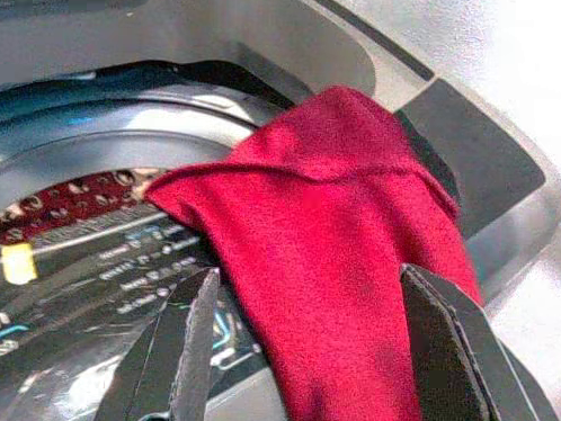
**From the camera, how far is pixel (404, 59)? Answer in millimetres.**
355 mm or so.

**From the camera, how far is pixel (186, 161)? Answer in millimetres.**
541 mm or so.

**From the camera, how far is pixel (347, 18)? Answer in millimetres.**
390 mm or so.

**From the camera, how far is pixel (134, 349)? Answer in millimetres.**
80 mm or so.

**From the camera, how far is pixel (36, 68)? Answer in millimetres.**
400 mm or so.

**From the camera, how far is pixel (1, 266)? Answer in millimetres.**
162 mm or so.

